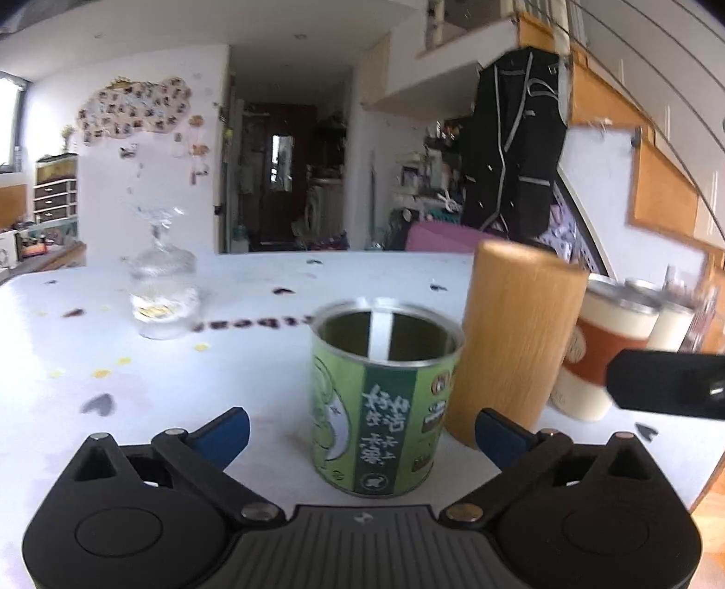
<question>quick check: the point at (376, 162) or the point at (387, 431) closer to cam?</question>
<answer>The point at (387, 431)</answer>
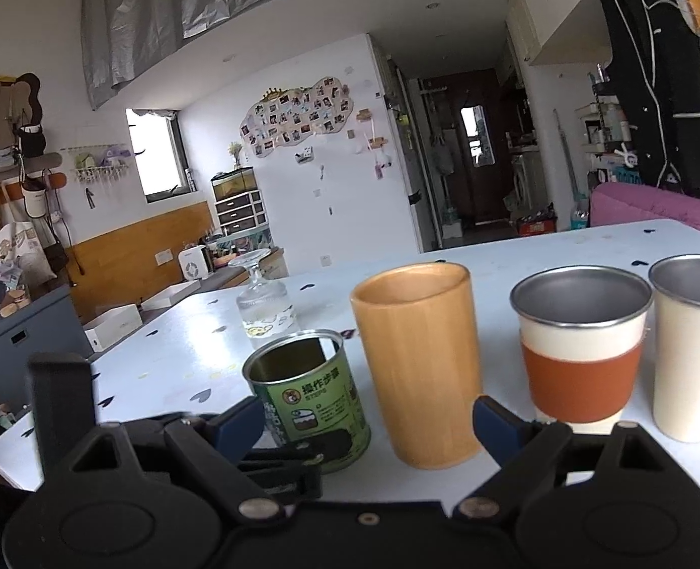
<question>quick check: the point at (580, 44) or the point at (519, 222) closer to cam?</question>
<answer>The point at (580, 44)</answer>
